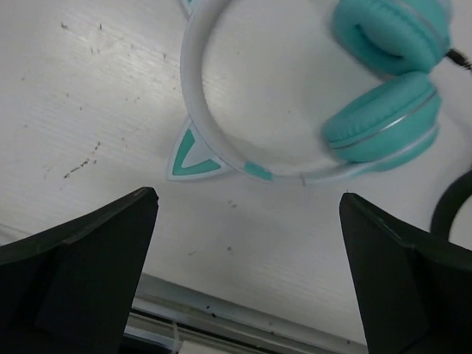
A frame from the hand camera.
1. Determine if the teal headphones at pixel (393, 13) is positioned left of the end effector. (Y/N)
N
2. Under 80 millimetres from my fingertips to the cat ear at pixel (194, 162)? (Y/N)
N
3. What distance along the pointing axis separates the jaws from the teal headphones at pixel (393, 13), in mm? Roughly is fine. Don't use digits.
one hundred thirty-seven millimetres
